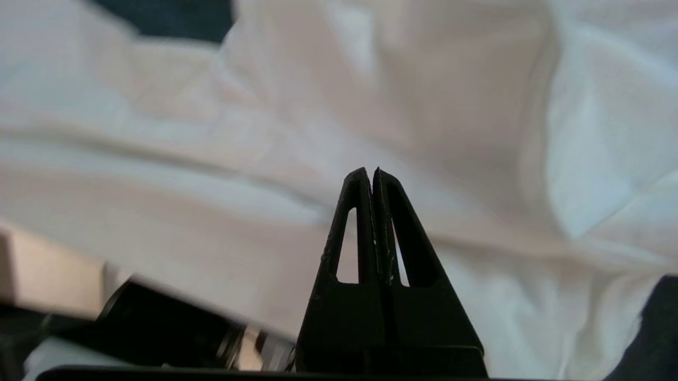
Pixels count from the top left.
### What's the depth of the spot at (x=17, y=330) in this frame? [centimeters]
38.9 cm

